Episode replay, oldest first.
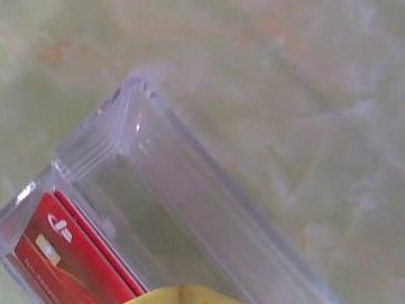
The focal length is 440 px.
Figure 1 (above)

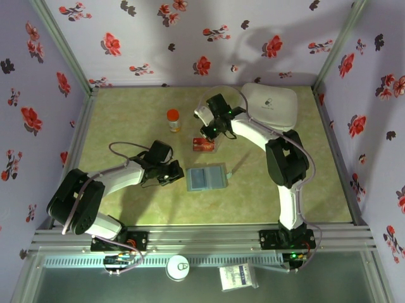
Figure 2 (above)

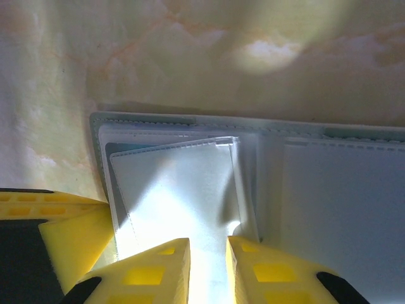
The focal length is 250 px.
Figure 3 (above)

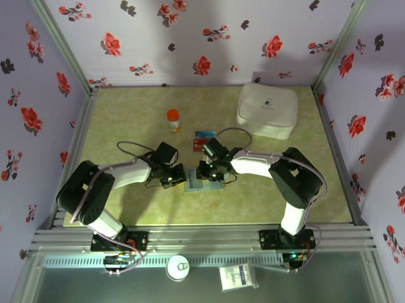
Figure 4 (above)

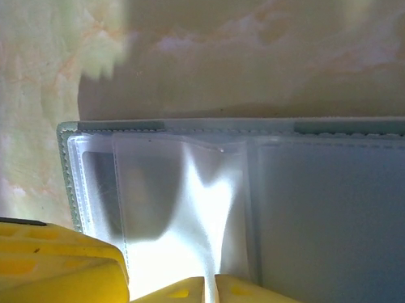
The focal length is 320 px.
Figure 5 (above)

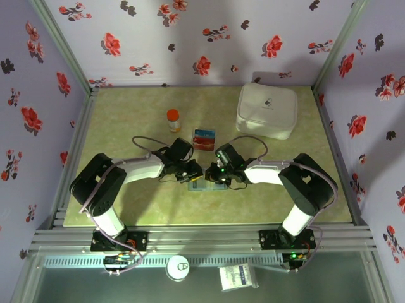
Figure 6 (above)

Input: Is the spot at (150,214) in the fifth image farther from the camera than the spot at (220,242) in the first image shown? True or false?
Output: false
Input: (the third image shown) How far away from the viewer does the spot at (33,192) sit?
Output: about 12.8 centimeters
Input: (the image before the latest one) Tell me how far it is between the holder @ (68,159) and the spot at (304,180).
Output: about 10.8 centimeters
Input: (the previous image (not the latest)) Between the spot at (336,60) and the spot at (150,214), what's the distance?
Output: about 7.3 centimeters
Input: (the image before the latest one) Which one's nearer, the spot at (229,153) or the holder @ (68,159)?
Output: the spot at (229,153)
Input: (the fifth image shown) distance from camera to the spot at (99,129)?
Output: about 12.3 centimeters
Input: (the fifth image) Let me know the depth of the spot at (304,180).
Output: about 7.1 centimeters
